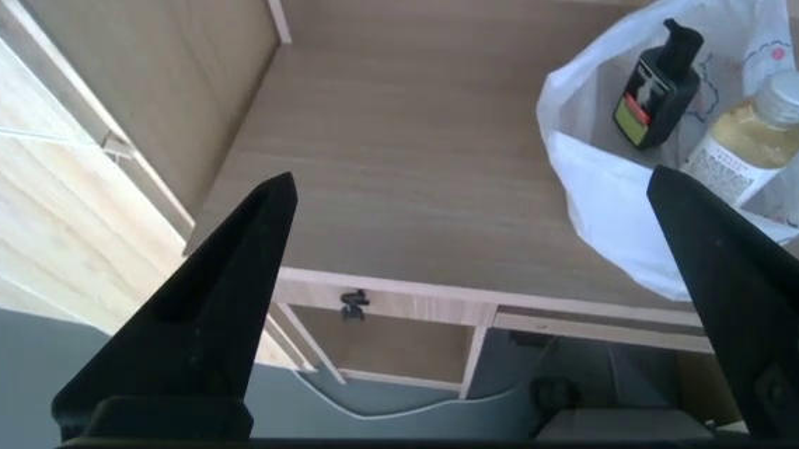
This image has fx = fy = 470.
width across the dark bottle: 0.06 metres
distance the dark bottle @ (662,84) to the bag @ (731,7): 0.12 metres
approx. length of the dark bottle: 0.13 metres
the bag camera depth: 0.48 metres
